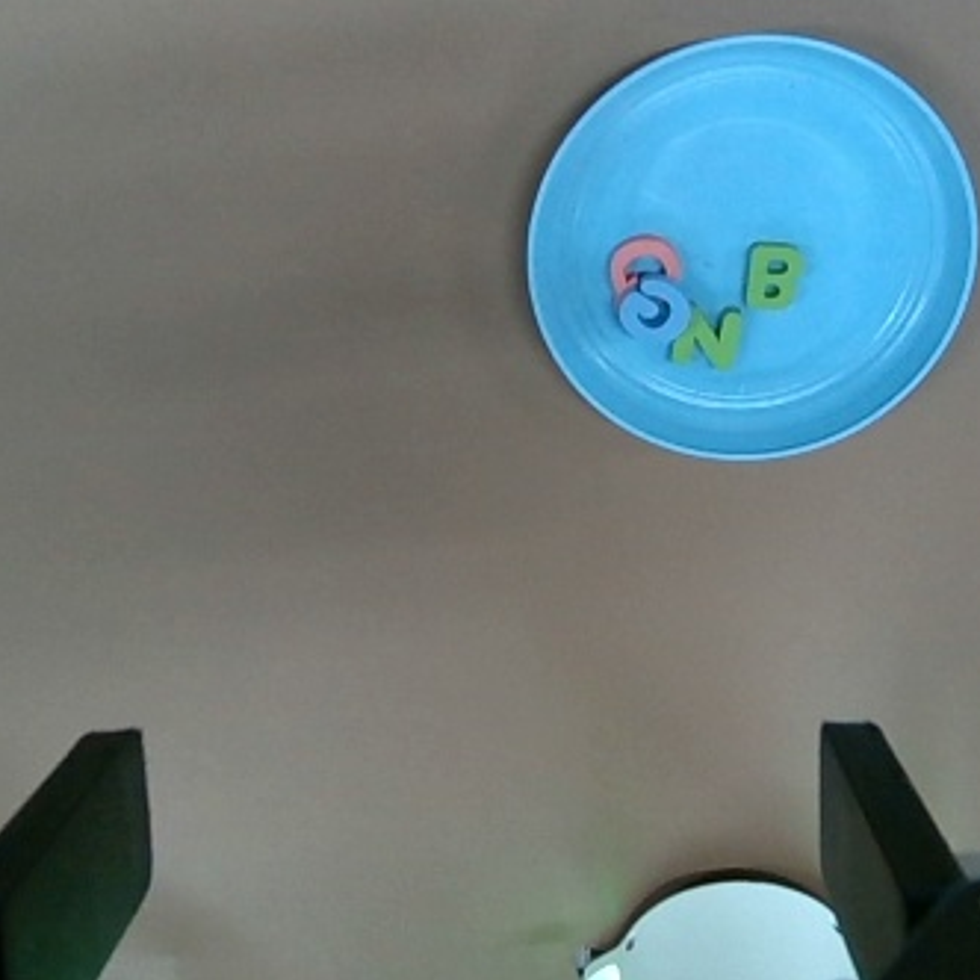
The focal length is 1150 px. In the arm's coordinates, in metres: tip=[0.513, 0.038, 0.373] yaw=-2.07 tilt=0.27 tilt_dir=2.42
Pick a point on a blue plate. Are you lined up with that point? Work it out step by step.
Blue plate: pixel (751, 243)
Where the gripper would land: (571, 163)
Gap right in the image ≈ 0.081 m
Gap up in the image ≈ -0.041 m
Image right, in the arm's axes = (cos(yaw), sin(yaw)) = (cos(-2.07), sin(-2.07)) = (-0.479, -0.878)
Image up, in the arm's axes = (-sin(yaw), cos(yaw)) = (0.878, -0.479)
Move = gap right · image right + gap up · image up = 0.081 · (-0.479, -0.878) + (-0.041) · (0.878, -0.479) = (-0.075, -0.051) m
New position = tip + move = (0.513, 0.038) + (-0.075, -0.051) = (0.438, -0.013) m
Length of the move = √((-0.075)² + (-0.051)²) = 0.091 m
Lined up (within 0.02 m)? 0.091 ≥ 0.02, so no
